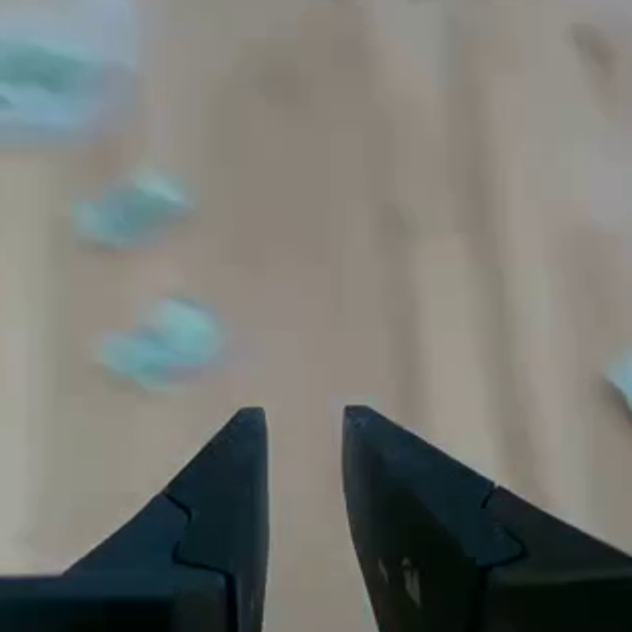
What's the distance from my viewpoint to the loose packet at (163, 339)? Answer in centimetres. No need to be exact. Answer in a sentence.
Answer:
In camera coordinates, the loose packet at (163, 339) has a depth of 33 cm.
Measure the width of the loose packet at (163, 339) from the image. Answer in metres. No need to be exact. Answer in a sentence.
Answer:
The real-world width of the loose packet at (163, 339) is close to 0.03 m.
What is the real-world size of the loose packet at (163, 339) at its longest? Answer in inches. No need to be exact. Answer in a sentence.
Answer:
From one end to the other, the loose packet at (163, 339) is roughly 2 in.
